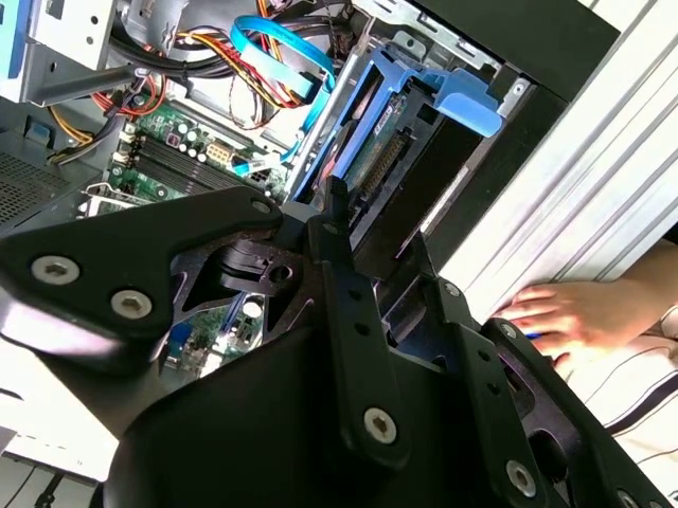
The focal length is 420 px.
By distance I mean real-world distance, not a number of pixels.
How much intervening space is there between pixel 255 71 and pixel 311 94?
11.1 centimetres

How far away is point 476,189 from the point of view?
0.23 meters

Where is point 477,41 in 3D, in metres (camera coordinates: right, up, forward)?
(0.065, 0.098, 0.193)

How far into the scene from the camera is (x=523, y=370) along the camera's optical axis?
0.11 meters

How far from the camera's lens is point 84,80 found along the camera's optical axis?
0.27 meters

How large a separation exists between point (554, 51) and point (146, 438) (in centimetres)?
22.2

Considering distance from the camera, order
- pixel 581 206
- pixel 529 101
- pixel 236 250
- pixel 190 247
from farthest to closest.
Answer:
pixel 581 206, pixel 529 101, pixel 236 250, pixel 190 247

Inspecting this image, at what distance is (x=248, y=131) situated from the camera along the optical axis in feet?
1.21

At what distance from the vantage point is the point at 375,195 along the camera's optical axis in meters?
0.14

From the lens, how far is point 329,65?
265mm

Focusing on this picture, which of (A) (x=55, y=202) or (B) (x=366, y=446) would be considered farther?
(A) (x=55, y=202)

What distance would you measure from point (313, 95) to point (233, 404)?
17.1cm

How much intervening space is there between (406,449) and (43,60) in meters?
0.27

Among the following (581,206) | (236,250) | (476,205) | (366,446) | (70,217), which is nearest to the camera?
(366,446)

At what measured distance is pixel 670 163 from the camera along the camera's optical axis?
15.37 inches

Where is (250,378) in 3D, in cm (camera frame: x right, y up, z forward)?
(-1.5, -2.1, 7.1)

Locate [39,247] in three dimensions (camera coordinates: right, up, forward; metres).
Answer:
(-0.049, 0.001, 0.068)

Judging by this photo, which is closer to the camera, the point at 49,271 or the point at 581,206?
the point at 49,271

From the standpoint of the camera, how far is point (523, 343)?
117 millimetres

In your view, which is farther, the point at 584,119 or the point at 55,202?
the point at 584,119

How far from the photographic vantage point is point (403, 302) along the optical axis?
136 millimetres

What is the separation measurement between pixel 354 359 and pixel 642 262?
50.0 cm

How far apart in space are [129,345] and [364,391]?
3.8 centimetres
